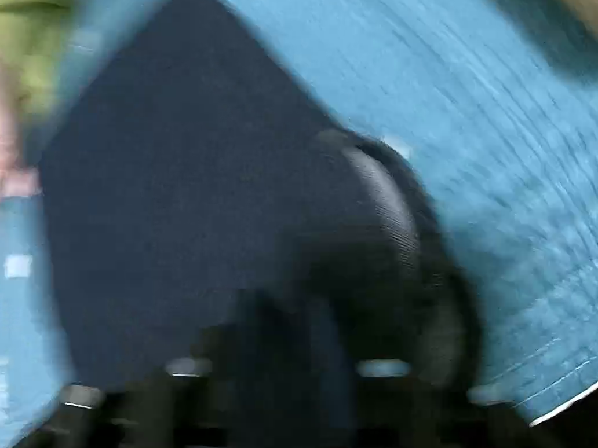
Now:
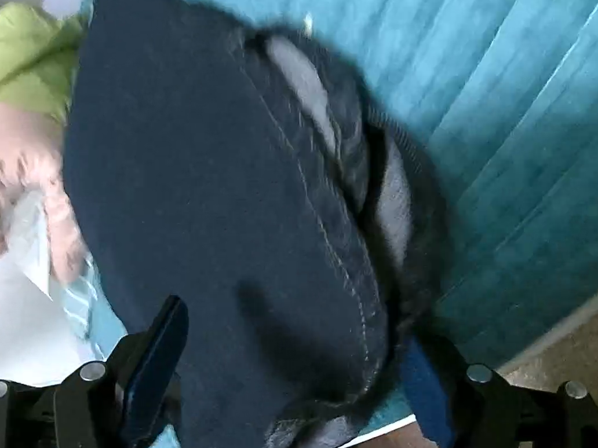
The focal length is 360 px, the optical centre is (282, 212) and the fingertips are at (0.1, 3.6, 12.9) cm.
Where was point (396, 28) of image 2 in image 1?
[478, 193]
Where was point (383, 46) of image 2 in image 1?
[463, 205]
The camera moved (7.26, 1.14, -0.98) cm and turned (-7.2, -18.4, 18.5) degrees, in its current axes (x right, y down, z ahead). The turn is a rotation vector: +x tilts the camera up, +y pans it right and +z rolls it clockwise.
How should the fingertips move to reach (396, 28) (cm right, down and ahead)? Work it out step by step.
In image 1: (478, 193)
Lens distortion: large, but it mostly cancels out here
With the camera's turn undone = (478, 193) rotated by (7.2, 18.4, -18.5) degrees = (643, 32)
Parallax in x = 643 - 396 = 247 px
Pixels from centre = 643 - 282 = 361 px
Depth = (focal length * move right - pixels from centre * move ahead) / parallax = (360 * 7.26 - 361 * (-0.98)) / 247 = (2613.6 - (-353.78)) / 247 = 2967.38 / 247 = 12.0 cm
Right of the camera ≈ 4.3 cm
Down from the camera ≈ -7.0 cm
From the fingertips = (right, down, depth) - fingertips = (4.3, -7.0, 12.0) - (0.1, 3.6, 12.9) = (4.2, -10.6, -0.9) cm
Between the fingers? no
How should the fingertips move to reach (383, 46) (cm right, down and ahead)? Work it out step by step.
In image 1: (463, 205)
Lens distortion: large, but it mostly cancels out here
With the camera's turn undone = (463, 205) rotated by (7.2, 18.4, -18.5) degrees = (623, 56)
Parallax in x = 623 - 383 = 240 px
Pixels from centre = 623 - 282 = 341 px
Depth = (focal length * move right - pixels from centre * move ahead) / parallax = (360 * 7.26 - 341 * (-0.98)) / 240 = (2613.6 - (-334.18)) / 240 = 2947.78 / 240 = 12.3 cm
Right of the camera ≈ 3.8 cm
Down from the camera ≈ -6.4 cm
From the fingertips = (right, down, depth) - fingertips = (3.8, -6.4, 12.3) - (0.1, 3.6, 12.9) = (3.7, -10.0, -0.6) cm
Between the fingers? no
